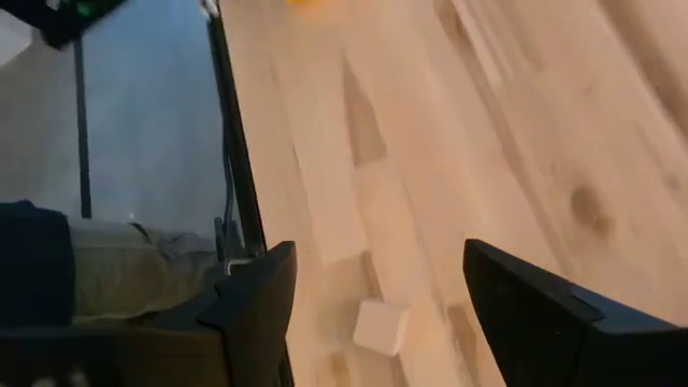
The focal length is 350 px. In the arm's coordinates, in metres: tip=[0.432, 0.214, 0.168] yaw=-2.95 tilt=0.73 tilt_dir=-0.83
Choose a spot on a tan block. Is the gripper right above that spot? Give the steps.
Tan block: at (381, 325)
Going straight down, the gripper lands at: (459, 269)
Gap right in the image: about -0.061 m
Gap up in the image: about -0.041 m
Image right, in the arm's axes = (cos(yaw), sin(yaw)) = (cos(-2.95), sin(-2.95)) = (-0.982, -0.190)
Image up, in the arm's axes = (-sin(yaw), cos(yaw)) = (0.190, -0.982)
Move = gap right * image right + gap up * image up = -0.061 * (-0.982, -0.190) + (-0.041) * (0.190, -0.982) = (0.052, 0.052) m
Target = tip + move = (0.432, 0.214) + (0.052, 0.052) = (0.484, 0.266) m
Distance to move = sqrt(0.052^2 + 0.052^2) = 0.074 m
Lined up (within 0.02 m)? 0.074 >= 0.02, so no
